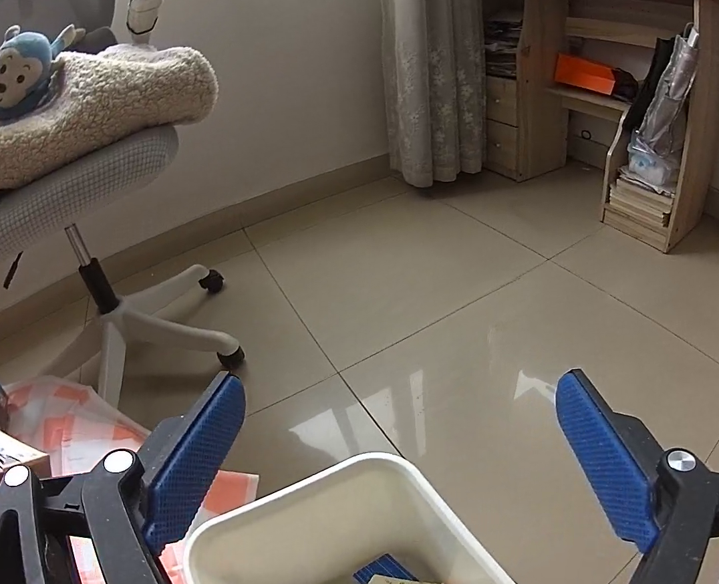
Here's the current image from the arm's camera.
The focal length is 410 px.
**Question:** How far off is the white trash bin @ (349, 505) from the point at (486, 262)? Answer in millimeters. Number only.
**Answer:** 773

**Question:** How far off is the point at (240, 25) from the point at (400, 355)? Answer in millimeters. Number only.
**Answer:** 1053

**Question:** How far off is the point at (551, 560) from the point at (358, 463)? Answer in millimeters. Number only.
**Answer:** 360

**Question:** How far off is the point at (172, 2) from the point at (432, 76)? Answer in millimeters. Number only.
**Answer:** 833

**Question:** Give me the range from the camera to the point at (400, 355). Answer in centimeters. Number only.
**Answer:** 80.3

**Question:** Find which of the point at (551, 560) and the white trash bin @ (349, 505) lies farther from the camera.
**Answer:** point at (551, 560)

